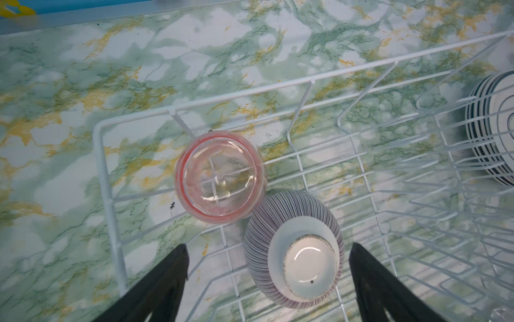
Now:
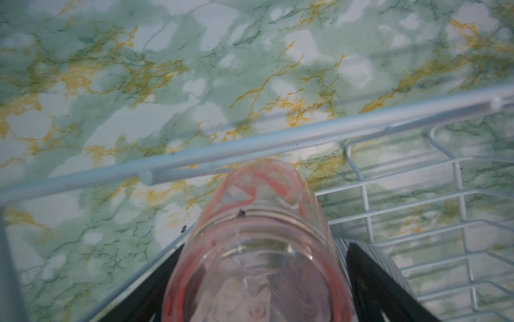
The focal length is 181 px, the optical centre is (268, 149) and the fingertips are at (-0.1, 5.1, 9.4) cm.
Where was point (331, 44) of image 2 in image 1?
[270, 73]
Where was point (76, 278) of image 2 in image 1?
[76, 259]
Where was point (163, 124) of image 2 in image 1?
[158, 128]
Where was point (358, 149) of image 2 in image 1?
[295, 137]
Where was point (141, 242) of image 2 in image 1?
[137, 220]
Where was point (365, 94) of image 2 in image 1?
[295, 102]
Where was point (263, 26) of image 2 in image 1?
[227, 65]
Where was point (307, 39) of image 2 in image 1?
[256, 71]
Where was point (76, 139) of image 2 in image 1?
[88, 143]
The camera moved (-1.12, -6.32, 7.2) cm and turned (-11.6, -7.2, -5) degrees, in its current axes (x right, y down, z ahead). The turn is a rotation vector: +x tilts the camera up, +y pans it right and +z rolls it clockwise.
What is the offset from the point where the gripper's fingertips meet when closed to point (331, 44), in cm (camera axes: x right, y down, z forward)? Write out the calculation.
Same point in image 1: (270, 73)
Lens distortion: small
Corrected for the turn = (270, 73) rotated by (11.6, 7.2, 5) degrees = (304, 25)
Shift in x = 304 - 331 = -27 px
Pixels from centre = 304 - 268 = 36 px
Depth = (focal length * move right - pixels from centre * move ahead) / shift = (181 * (-1.12) - 36 * 7.2) / (-27) = (-202.72 - 259.2) / (-27) = -461.92 / (-27) = 17.1 cm
Right of the camera ≈ 6.0 cm
Down from the camera ≈ -9.3 cm
From the fingertips = (right, down, depth) - fingertips = (6.0, -9.3, 17.1) - (-0.1, 5.1, 9.4) = (6.1, -14.4, 7.7) cm
Is that point where the fingertips would close? no
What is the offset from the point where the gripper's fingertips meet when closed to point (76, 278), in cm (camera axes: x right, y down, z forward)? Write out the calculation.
Same point in image 1: (76, 259)
Lens distortion: small
Corrected for the turn = (76, 259) rotated by (11.6, 7.2, 5) degrees = (125, 193)
Shift in y = 193 - 278 = -85 px
Pixels from centre = 193 - 149 = 44 px
Depth = (focal length * move down - pixels from centre * move ahead) / shift = (181 * (-6.32) - 44 * 7.2) / (-85) = (-1143.92 - 316.8) / (-85) = -1460.72 / (-85) = 17.2 cm
Right of the camera ≈ -18.3 cm
Down from the camera ≈ 11.5 cm
From the fingertips = (right, down, depth) - fingertips = (-18.3, 11.5, 17.2) - (-0.1, 5.1, 9.4) = (-18.2, 6.4, 7.8) cm
Is that point where the fingertips would close? no
